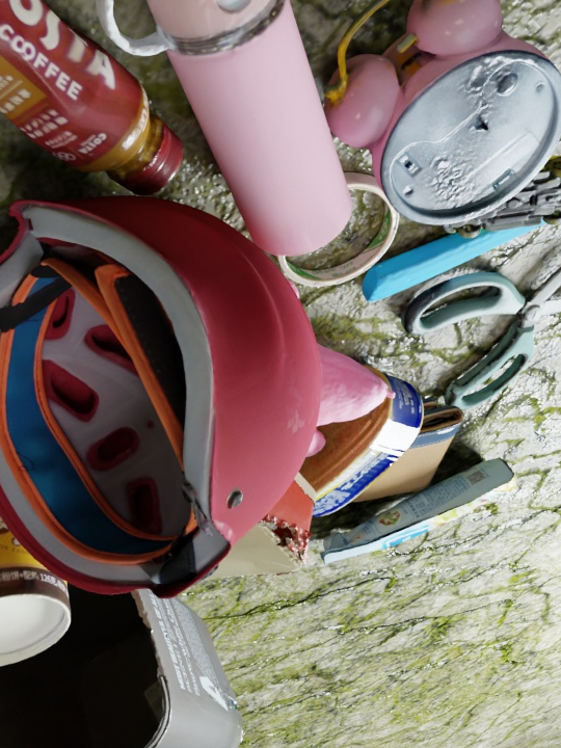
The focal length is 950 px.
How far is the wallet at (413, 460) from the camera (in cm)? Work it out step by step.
Edges: (354, 501), (463, 411)
Physical size ≈ 12.3 cm
Apparent size = √((463 - 354)² + (501 - 411)²) = 141 px
Distance from the camera = focal length × physical size / apparent size = 950 × 12.3 / 141 = 82.9 cm
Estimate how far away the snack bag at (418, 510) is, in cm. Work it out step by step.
Edges: (322, 560), (512, 471)
Physical size ≈ 19.7 cm
Apparent size = √((512 - 322)² + (560 - 471)²) = 210 px
Distance from the camera = focal length × physical size / apparent size = 950 × 19.7 / 210 = 89.1 cm
